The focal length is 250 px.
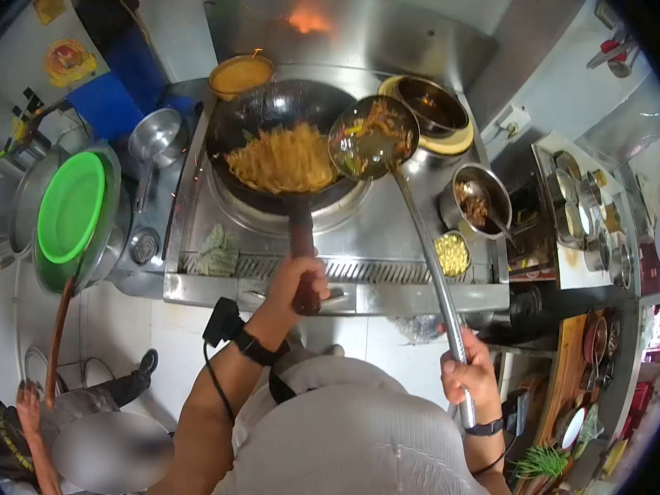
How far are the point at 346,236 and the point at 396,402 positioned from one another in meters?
0.397

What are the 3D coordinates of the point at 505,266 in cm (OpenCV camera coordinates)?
(49.5, 4.8, 58.9)

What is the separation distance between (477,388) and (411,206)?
0.800 feet

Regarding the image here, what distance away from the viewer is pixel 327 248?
0.569 m

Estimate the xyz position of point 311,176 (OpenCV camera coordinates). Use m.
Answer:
(-0.034, -0.135, 0.472)

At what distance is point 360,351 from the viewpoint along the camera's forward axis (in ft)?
3.981

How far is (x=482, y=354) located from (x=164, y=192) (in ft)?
2.388

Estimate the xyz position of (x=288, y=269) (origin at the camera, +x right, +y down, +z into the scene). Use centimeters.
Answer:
(-5.5, 2.9, 33.2)

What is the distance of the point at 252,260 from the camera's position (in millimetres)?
554

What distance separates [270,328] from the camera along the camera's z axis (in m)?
0.319

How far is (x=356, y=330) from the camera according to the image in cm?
123.9

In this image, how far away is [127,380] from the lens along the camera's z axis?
2.898ft

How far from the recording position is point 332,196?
55.9 centimetres

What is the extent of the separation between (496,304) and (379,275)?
1.125ft

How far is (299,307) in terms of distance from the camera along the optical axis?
1.077 feet

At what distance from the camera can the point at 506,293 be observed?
1.868ft
